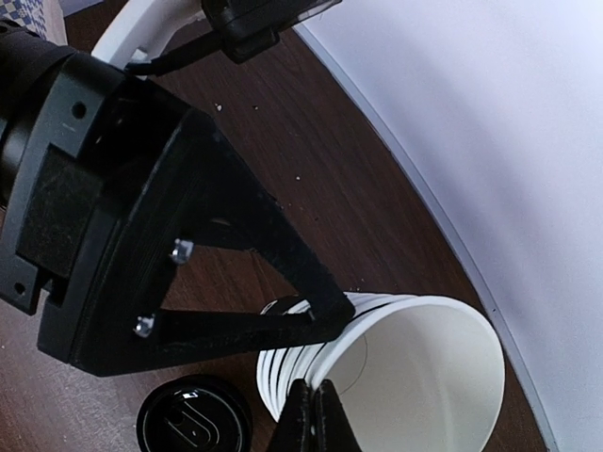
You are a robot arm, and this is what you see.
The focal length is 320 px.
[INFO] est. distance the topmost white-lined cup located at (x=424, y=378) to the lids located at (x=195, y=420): 18 centimeters
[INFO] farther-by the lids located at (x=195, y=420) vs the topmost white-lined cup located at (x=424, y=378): 8 centimeters
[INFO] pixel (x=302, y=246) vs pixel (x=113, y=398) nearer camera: pixel (x=302, y=246)
